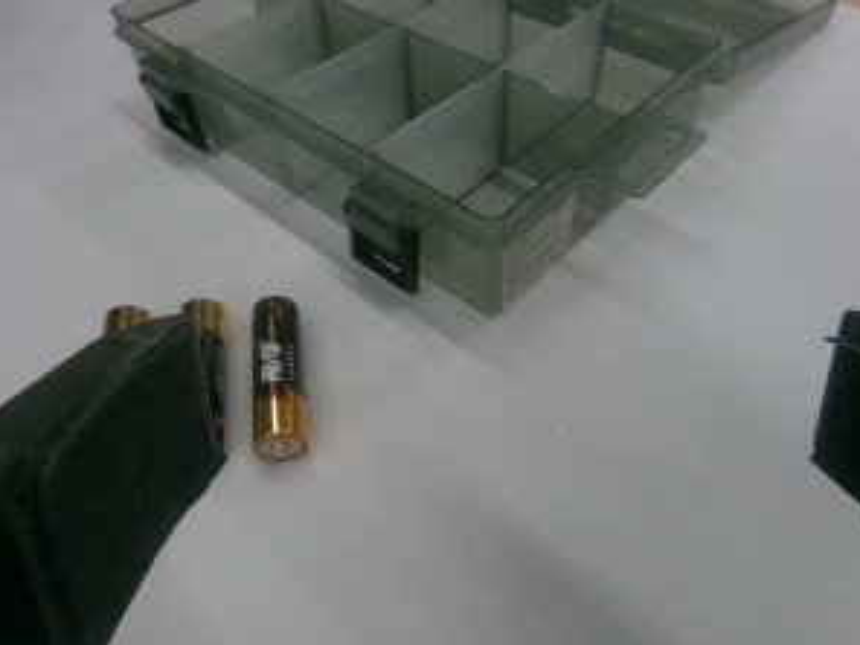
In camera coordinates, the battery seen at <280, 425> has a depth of 16.1 cm.
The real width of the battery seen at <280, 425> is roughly 1.2 cm.
